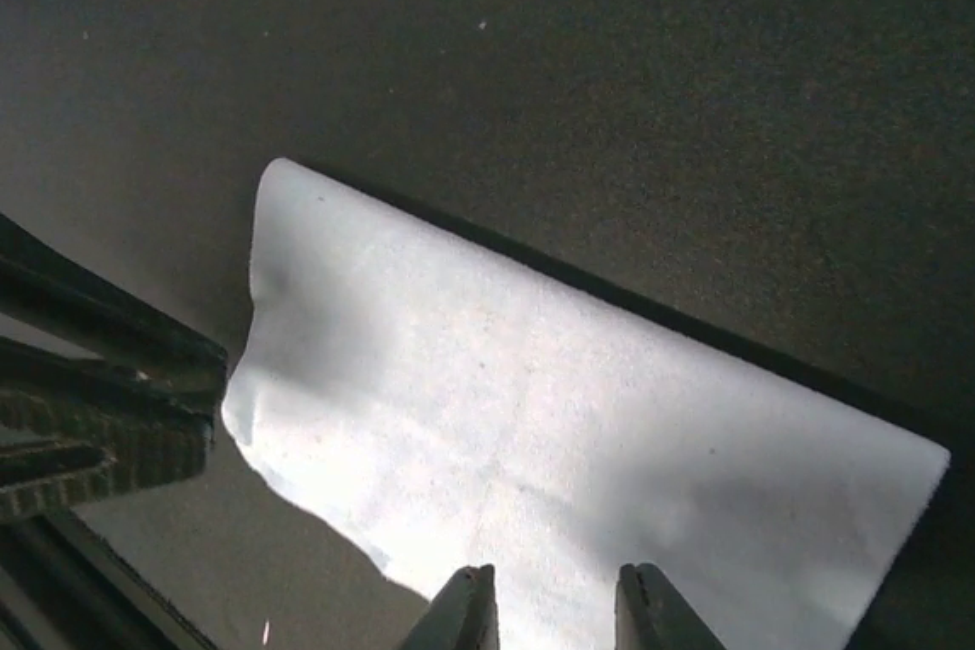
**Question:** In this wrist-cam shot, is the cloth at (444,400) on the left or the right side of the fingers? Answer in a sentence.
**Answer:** Relative to the end effector, the cloth at (444,400) falls on the left.

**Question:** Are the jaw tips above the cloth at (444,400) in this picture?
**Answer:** No.

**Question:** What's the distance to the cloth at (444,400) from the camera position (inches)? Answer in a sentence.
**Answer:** Relative to the camera, the cloth at (444,400) sits at a depth of 5 inches.

